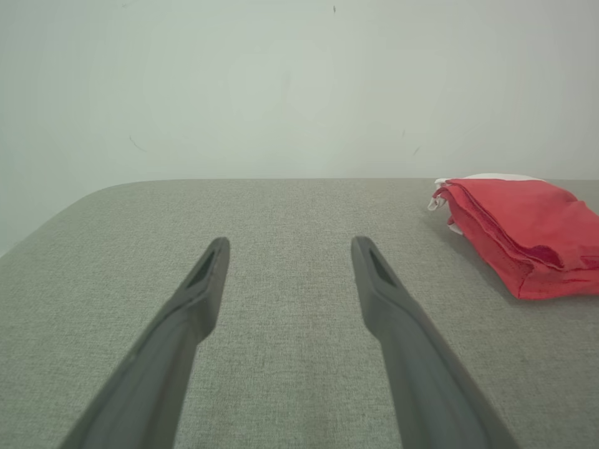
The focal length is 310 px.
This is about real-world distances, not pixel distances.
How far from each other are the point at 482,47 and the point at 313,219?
1.659ft

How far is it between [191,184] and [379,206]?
29.0 cm

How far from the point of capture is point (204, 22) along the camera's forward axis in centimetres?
54.5

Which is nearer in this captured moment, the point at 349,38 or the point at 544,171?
the point at 349,38

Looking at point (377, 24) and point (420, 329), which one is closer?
point (420, 329)

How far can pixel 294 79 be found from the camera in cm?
59.5

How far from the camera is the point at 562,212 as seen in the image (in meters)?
0.297

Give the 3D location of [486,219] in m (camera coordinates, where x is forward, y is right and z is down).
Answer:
(0.283, 0.172, -0.005)

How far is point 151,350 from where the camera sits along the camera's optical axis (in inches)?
2.50

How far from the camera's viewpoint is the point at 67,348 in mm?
213

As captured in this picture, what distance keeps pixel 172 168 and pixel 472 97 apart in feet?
2.103

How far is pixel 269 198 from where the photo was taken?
16.27 inches

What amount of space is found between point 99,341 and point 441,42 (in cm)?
69.0

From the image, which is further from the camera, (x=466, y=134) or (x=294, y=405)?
(x=466, y=134)

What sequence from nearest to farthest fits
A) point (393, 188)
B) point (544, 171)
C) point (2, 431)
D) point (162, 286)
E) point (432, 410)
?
point (432, 410) < point (2, 431) < point (162, 286) < point (393, 188) < point (544, 171)

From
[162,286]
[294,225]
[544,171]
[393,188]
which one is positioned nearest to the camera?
[162,286]

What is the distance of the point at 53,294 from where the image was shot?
0.861ft

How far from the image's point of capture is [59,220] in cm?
39.6

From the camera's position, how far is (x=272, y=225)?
0.347 m

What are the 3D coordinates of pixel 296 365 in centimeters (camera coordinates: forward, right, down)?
(20.4, -0.1, 9.7)

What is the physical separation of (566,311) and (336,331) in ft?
0.626

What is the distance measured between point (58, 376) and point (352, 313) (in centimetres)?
21.7

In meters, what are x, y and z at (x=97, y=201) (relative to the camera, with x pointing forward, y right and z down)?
(0.443, -0.304, -0.036)
